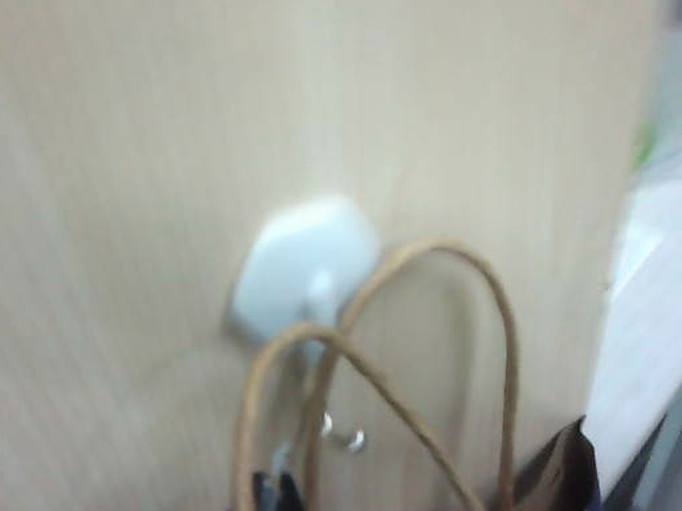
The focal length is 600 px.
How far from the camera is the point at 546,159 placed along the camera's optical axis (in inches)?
5.75

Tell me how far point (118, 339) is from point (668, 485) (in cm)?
100.2

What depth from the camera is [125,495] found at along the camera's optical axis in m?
0.11

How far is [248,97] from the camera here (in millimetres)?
90

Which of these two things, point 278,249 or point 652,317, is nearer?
point 278,249

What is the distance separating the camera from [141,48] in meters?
0.08

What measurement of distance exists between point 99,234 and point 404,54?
0.194 ft

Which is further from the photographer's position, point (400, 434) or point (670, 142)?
point (670, 142)

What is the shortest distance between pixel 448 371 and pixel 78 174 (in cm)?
11.2

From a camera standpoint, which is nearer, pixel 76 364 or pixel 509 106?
pixel 76 364

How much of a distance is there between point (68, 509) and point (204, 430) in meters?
0.03

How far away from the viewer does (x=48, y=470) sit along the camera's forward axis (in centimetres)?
9.6

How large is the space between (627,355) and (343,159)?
399mm

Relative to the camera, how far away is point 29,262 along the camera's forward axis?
0.08 metres

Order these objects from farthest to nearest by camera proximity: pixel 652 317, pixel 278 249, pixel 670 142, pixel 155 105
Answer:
pixel 670 142, pixel 652 317, pixel 278 249, pixel 155 105

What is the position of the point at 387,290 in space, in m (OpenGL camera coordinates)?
(0.010, -0.008, -0.130)

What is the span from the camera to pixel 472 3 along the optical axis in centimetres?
11.0

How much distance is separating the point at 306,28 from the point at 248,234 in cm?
3.4

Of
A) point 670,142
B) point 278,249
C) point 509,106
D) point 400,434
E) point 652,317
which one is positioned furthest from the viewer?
point 670,142

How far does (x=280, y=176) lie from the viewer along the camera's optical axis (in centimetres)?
9.9

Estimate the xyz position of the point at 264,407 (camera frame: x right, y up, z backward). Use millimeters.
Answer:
(-15, -30, -119)

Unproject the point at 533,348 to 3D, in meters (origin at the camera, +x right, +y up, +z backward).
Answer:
(0.059, -0.029, -0.186)

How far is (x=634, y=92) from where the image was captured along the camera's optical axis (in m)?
0.16
